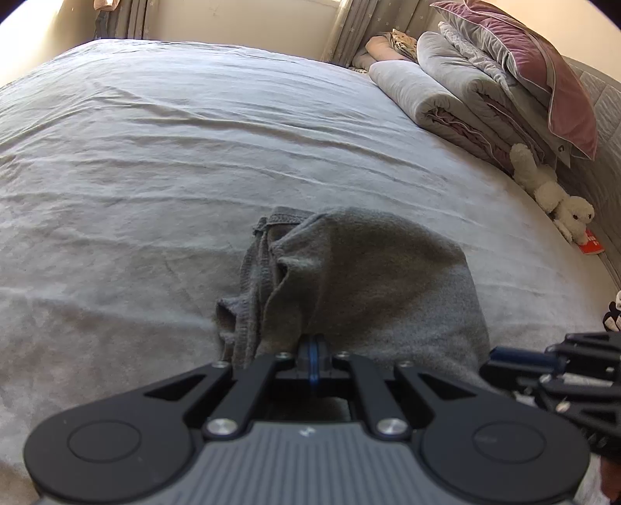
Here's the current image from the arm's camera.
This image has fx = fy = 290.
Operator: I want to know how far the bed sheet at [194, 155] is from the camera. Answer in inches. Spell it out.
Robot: Eleven inches
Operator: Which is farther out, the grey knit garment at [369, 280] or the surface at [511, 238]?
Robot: The surface at [511, 238]
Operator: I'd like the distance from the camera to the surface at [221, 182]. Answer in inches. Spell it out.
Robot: Ten inches
